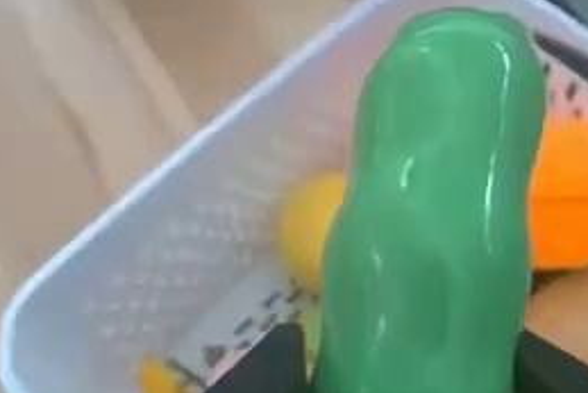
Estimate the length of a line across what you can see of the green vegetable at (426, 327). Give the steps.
Physical size ≈ 2.6 cm
Edges: (319, 322), (519, 333)
Size in pixels = √((519 − 319)² + (333 − 322)²) = 200 px
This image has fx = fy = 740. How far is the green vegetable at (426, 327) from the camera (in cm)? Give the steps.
Distance = focal length × physical size ÷ size in pixels = 740 × 2.6 ÷ 200 = 9.6 cm
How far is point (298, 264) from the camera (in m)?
0.248
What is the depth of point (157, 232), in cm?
20.9
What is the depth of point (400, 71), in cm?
10.3
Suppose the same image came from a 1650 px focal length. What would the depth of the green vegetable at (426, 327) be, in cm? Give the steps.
Distance = focal length × physical size ÷ size in pixels = 1650 × 2.6 ÷ 200 = 21.4 cm
